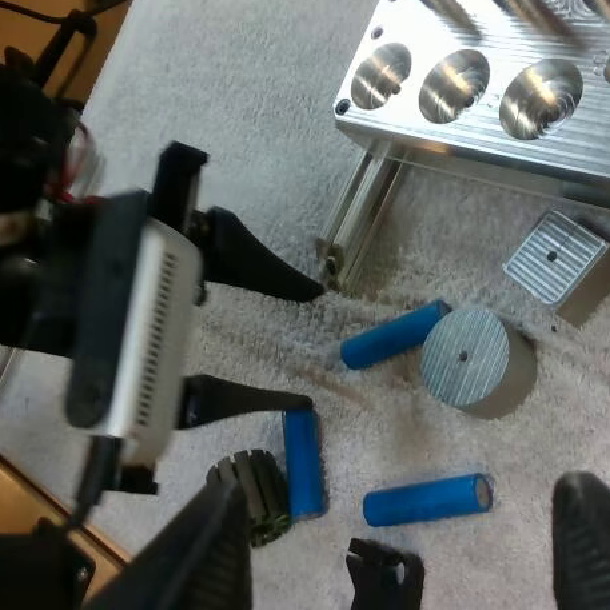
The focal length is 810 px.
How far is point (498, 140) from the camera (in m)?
0.381
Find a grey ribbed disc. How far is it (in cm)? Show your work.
Position in the image: (466, 349)
Edges: (465, 310), (465, 407)
Span in the image = 407 - 310 = 97 px
Actual span ≈ 4.8 cm
Distance from the camera = focal length * actual span / span in the image = 810 * 4.8 / 97 = 40.1 cm
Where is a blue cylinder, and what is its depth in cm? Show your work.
Position in the image: (461, 495)
Edges: (363, 512), (493, 490)
Span in the image = sqrt((493 - 363)^2 + (512 - 490)^2) = 132 px
Actual span ≈ 6.7 cm
Distance from the camera = focal length * actual span / span in the image = 810 * 6.7 / 132 = 41.1 cm
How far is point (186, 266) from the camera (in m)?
0.306
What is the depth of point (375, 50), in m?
0.450
